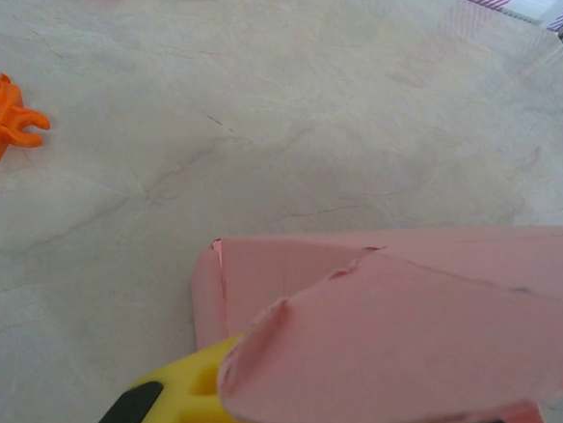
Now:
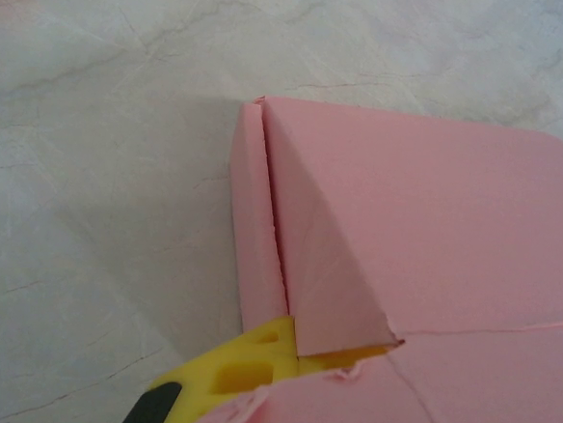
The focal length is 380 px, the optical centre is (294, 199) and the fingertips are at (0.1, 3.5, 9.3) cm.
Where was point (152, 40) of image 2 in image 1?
[153, 184]
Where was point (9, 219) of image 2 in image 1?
[15, 377]
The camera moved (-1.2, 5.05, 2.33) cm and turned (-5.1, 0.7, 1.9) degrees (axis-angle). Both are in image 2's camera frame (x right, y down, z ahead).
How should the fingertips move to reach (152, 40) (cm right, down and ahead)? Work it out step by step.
In image 1: (153, 184)
Lens distortion: small
Corrected for the turn = (153, 184) rotated by (5.1, -0.7, -1.9) degrees = (146, 155)
Parallax in y = 155 - 40 = 115 px
Pixels from centre = 155 - 199 = -44 px
Depth = (focal length * move down - pixels from centre * move ahead) / parallax = (380 * 5.05 - (-44) * 2.33) / 115 = (1919 - (-102.52)) / 115 = 2021.52 / 115 = 17.6 cm
Right of the camera = (x - centre x) * depth / focal length = (152 - 294) * 17.6 / 380 = -6.6 cm
Down from the camera = (y - centre y) * depth / focal length = (40 - 199) * 17.6 / 380 = -7.4 cm
From the fingertips = (right, down, depth) - fingertips = (-6.6, -7.4, 17.6) - (0.1, 3.5, 9.3) = (-6.7, -10.9, 8.3) cm
Between the fingers? no
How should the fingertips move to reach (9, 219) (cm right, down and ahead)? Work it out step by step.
In image 1: (15, 377)
Lens distortion: small
Corrected for the turn = (15, 377) rotated by (5.1, -0.7, -1.9) degrees = (24, 347)
Parallax in y = 347 - 219 = 128 px
Pixels from centre = 347 - 199 = 148 px
Depth = (focal length * move down - pixels from centre * move ahead) / parallax = (380 * 5.05 - 148 * 2.33) / 128 = (1919 - 344.84) / 128 = 1574.16 / 128 = 12.3 cm
Right of the camera ~ -9.4 cm
Down from the camera ~ 0.7 cm
From the fingertips = (right, down, depth) - fingertips = (-9.4, 0.7, 12.3) - (0.1, 3.5, 9.3) = (-9.5, -2.8, 3.0) cm
Between the fingers? no
